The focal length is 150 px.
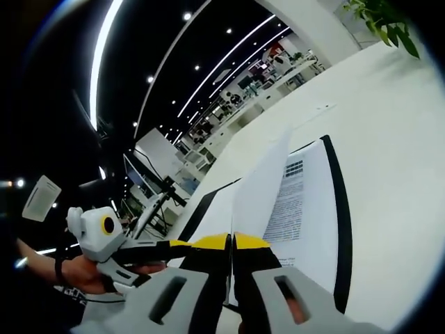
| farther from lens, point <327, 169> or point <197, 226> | point <197, 226> |
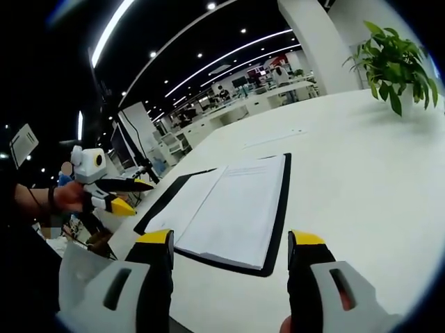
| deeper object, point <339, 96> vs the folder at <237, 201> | point <339, 96> |
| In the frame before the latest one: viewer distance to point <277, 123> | 566 millimetres |
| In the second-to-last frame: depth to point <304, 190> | 199 millimetres |
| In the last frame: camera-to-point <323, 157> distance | 297 millimetres |
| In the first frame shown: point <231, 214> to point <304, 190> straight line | 174 millimetres |
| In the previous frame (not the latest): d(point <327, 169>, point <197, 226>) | 371 millimetres |
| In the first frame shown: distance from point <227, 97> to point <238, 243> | 6242 millimetres |
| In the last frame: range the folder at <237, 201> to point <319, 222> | 173 millimetres |
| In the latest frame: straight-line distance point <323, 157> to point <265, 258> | 263 millimetres |
